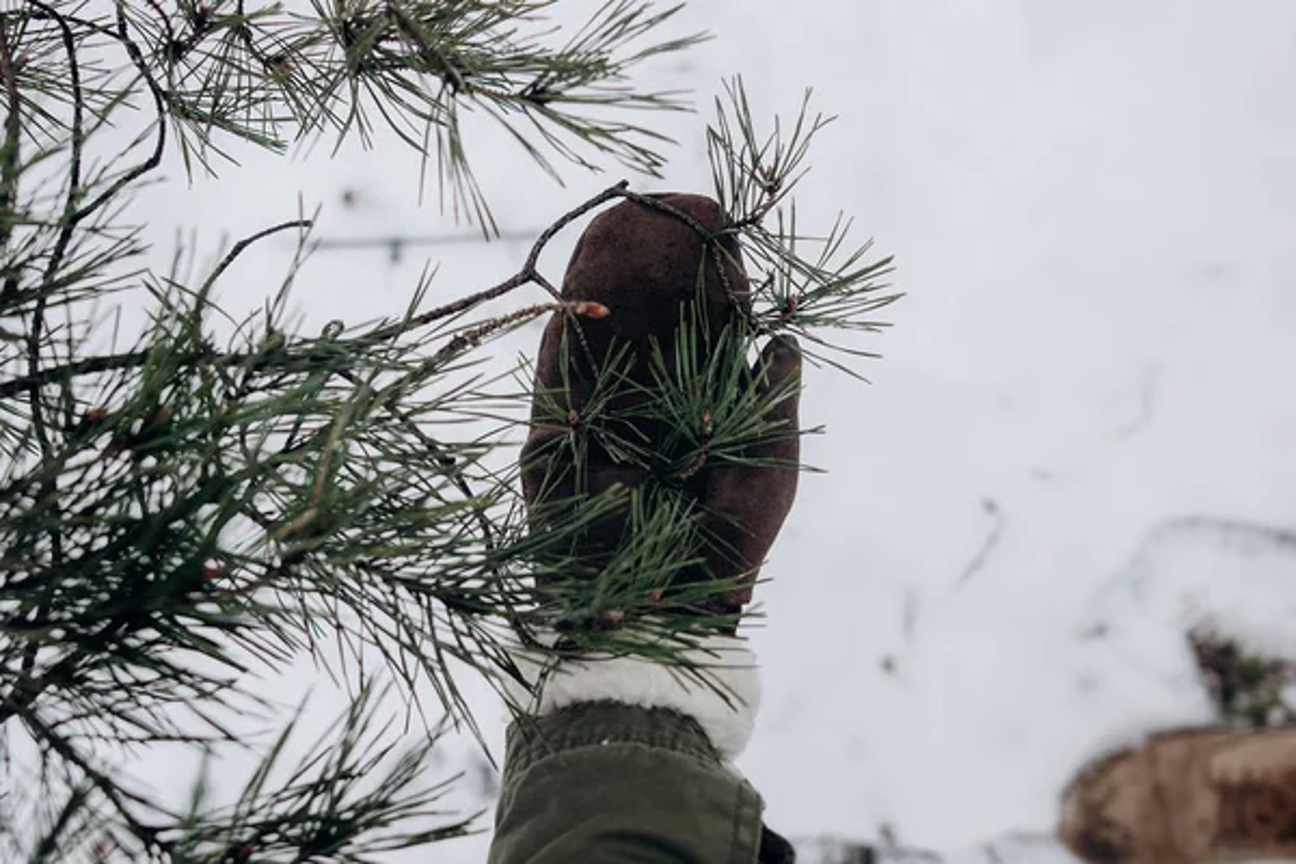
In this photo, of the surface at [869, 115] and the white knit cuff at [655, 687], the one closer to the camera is the white knit cuff at [655, 687].
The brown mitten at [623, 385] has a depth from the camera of 98.5 centimetres.
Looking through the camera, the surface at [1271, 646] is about 103.6 centimetres away.
